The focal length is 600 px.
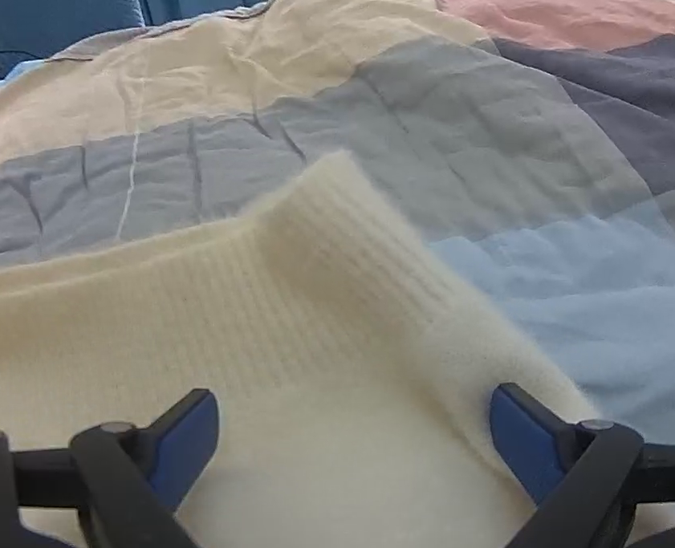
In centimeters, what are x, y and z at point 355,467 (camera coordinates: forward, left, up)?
(13.9, -0.4, -4.7)

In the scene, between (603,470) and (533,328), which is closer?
(603,470)

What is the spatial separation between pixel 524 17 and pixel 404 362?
319 mm

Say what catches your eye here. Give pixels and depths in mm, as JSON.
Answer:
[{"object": "cream knit sweater", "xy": [313, 315], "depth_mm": 164}]

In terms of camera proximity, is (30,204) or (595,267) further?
(30,204)

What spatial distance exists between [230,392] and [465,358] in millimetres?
62

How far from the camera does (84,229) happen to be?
0.316 m

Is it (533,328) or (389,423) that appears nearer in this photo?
(389,423)

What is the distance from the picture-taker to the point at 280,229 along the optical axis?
173 millimetres

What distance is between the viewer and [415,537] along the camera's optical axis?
0.125 m

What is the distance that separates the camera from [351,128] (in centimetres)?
32.3

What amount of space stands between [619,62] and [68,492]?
13.29 inches

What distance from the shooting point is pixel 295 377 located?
15.5cm

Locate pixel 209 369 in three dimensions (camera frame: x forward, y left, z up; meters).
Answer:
(0.159, 0.035, -0.026)

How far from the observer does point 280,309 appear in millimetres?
167

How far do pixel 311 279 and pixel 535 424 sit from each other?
0.080 m

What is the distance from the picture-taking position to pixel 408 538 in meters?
0.125

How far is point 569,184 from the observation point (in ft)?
0.811
